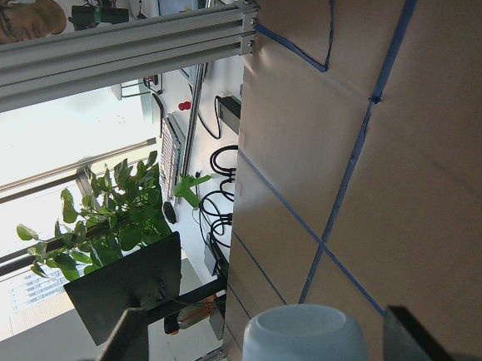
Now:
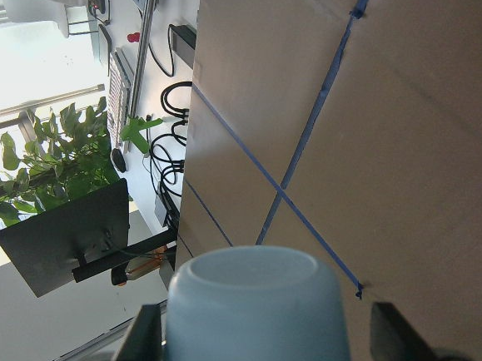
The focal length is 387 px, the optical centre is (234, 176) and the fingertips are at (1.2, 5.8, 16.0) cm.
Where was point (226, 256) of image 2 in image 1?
[282, 312]
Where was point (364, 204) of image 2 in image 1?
[396, 256]
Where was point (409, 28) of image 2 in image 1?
[419, 112]
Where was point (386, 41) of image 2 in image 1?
[401, 121]
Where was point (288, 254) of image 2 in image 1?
[326, 310]
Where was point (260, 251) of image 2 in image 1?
[306, 309]
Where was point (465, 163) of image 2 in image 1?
[478, 222]
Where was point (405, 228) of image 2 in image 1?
[434, 278]
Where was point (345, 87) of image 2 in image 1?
[370, 157]
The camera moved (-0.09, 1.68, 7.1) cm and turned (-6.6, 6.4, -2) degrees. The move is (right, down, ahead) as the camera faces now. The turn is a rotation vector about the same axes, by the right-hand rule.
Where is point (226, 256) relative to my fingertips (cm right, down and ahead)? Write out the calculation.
Same point in image 1: (282, 312)
Lens distortion: small
Without the rotation = (282, 312) rotated by (6.6, -6.4, 2) degrees = (234, 264)
Disparity in x = 234 - 226 = 8 px, too small to triangulate
Depth ~ 14.1 cm
Right of the camera = (x - centre x) * depth / focal length = (226 - 234) * 14.1 / 387 = -0.3 cm
Down from the camera = (y - centre y) * depth / focal length = (256 - 176) * 14.1 / 387 = 2.9 cm
From the fingertips = (right, down, depth) - fingertips = (-0.3, 2.9, 14.1) - (1.2, 5.8, 16.0) = (-1.5, -2.9, -1.9) cm
If I closed now, would that point be between the fingertips? no
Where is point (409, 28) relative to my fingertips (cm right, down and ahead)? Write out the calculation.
Same point in image 1: (419, 112)
Lens distortion: small
Without the rotation = (419, 112) rotated by (6.6, -6.4, 2) degrees = (375, 75)
Disparity in y = 75 - 28 = 47 px
Pixels from centre = 75 - 176 = -101 px
Depth = (focal length * move down - pixels from centre * move ahead) / disparity = (387 * 1.68 - (-101) * 7.1) / 47 = (650.16 - (-717.1)) / 47 = 1367.26 / 47 = 29.1 cm
Right of the camera = (x - centre x) * depth / focal length = (409 - 234) * 29.1 / 387 = 13.2 cm
Down from the camera = (y - centre y) * depth / focal length = (28 - 176) * 29.1 / 387 = -11.1 cm
From the fingertips = (right, down, depth) - fingertips = (13.2, -11.1, 29.1) - (1.2, 5.8, 16.0) = (12.0, -16.9, 13.1) cm
If I closed now, would that point be between the fingertips? no
